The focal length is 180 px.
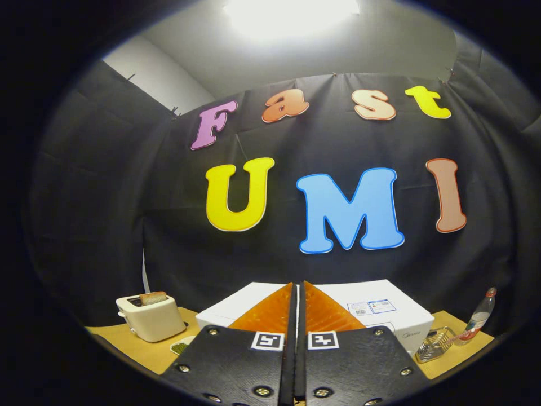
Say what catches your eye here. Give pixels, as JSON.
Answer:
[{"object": "toaster", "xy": [152, 318]}, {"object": "bottle", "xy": [480, 314]}, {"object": "tabletop", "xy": [149, 349]}]

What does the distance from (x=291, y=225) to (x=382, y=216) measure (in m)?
0.290

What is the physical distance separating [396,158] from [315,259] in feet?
1.528

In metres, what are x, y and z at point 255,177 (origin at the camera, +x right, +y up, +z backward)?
(-0.056, 0.107, -0.670)

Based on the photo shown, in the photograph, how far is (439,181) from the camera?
0.403 meters

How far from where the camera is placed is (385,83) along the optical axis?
1.842 ft

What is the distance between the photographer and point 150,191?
0.834 meters

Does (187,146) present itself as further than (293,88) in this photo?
Yes

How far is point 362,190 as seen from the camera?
0.514m

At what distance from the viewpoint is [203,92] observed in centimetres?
169.3

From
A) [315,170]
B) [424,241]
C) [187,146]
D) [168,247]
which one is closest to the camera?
[424,241]

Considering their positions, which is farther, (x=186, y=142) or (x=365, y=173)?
(x=186, y=142)

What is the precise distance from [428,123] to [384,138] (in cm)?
24.0

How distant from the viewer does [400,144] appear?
0.490m

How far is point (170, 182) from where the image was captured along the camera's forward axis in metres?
0.814

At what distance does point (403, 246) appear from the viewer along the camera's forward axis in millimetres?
427

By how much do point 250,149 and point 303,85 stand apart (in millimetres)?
472

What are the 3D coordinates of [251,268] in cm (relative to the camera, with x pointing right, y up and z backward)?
(-7.1, -25.4, -59.8)
